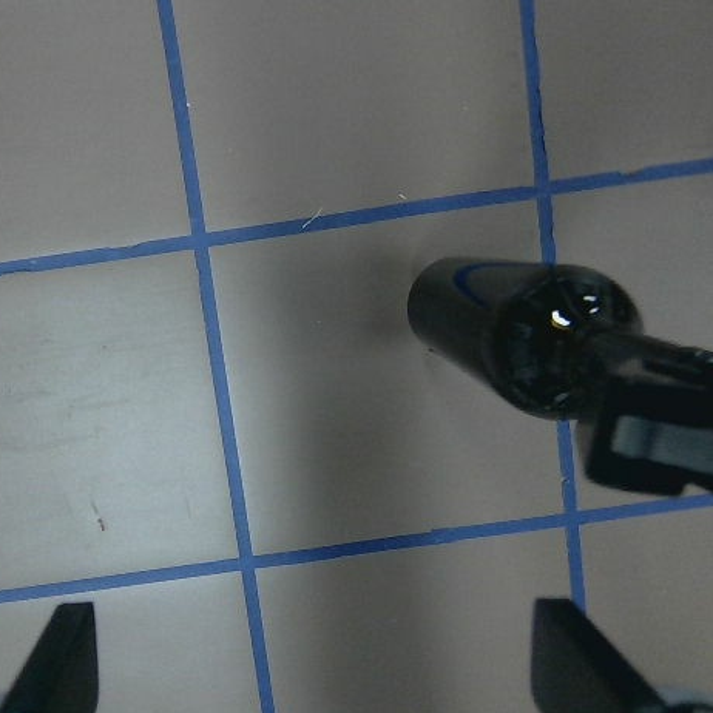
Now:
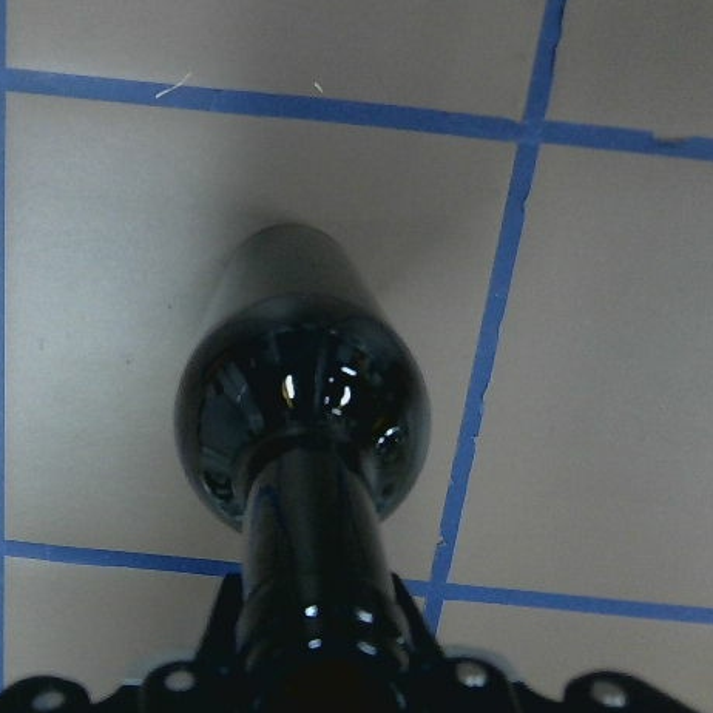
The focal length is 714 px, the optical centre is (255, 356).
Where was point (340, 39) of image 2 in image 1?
[409, 165]
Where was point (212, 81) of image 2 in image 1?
[335, 209]
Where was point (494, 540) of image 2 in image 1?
hidden
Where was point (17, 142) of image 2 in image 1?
[220, 277]
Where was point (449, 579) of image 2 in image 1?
[579, 507]
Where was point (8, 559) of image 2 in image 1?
[258, 572]
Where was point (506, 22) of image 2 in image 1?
[508, 130]
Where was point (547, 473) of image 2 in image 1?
hidden
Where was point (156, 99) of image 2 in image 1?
[303, 228]
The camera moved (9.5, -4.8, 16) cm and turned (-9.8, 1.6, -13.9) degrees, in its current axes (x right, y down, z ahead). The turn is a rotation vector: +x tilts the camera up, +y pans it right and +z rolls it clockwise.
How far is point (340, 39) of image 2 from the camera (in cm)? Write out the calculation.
Match in image 1: (409, 165)
Lens distortion: small
Without the rotation = (409, 165) rotated by (9.8, -1.6, 13.9) degrees = (455, 73)
Parallax in x = 455 − 340 = 115 px
Pixels from centre = 455 − 255 = 200 px
Depth = (focal length × move right − pixels from centre × move ahead) / parallax = (714 × 9.5 − 200 × 16) / 115 = (6783 − 3200) / 115 = 3583 / 115 = 31.2 cm
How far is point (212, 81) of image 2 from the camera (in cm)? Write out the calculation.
Match in image 1: (335, 209)
Lens distortion: small
Without the rotation = (335, 209) rotated by (9.8, -1.6, 13.9) degrees = (368, 101)
Parallax in x = 368 − 212 = 156 px
Pixels from centre = 368 − 255 = 113 px
Depth = (focal length × move right − pixels from centre × move ahead) / parallax = (714 × 9.5 − 113 × 16) / 156 = (6783 − 1808) / 156 = 4975 / 156 = 31.9 cm
